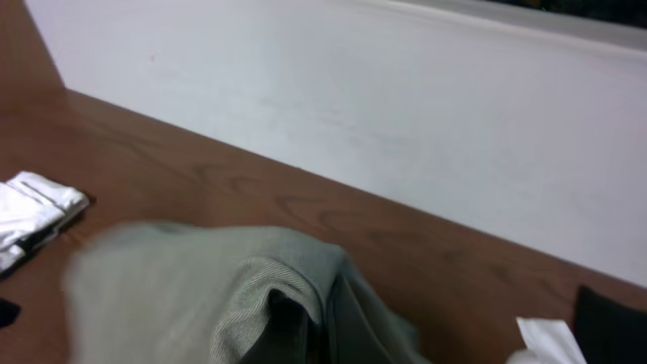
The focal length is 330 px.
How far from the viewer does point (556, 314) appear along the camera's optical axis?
527mm

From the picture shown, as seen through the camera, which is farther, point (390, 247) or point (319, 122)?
point (319, 122)

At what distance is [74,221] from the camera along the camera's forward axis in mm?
580

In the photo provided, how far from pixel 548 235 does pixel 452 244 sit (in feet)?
0.558

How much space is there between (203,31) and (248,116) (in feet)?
0.595

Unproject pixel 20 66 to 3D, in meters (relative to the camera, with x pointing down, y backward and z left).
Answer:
(-0.278, -0.792, 0.730)

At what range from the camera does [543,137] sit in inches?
19.43

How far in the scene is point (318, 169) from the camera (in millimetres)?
717

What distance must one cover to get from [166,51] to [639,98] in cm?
79.8

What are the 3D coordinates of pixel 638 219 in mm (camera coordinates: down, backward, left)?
(63, -514, -503)

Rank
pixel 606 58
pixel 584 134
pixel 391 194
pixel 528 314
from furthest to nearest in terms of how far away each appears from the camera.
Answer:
pixel 391 194 → pixel 528 314 → pixel 584 134 → pixel 606 58

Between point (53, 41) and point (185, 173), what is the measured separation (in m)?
0.515

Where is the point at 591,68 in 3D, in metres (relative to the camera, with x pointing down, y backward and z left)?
(-0.144, -0.419, -0.351)

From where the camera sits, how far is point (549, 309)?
534 mm

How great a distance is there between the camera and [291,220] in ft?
2.051

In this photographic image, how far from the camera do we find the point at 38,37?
2.643 ft

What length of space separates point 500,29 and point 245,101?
47.0 centimetres

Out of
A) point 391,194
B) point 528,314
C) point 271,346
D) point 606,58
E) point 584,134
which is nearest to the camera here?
point 271,346

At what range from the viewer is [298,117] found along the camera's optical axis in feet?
2.143

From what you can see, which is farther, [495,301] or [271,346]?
[495,301]

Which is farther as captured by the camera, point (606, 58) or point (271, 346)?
point (606, 58)

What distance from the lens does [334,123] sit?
630 millimetres

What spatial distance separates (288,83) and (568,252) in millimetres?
606
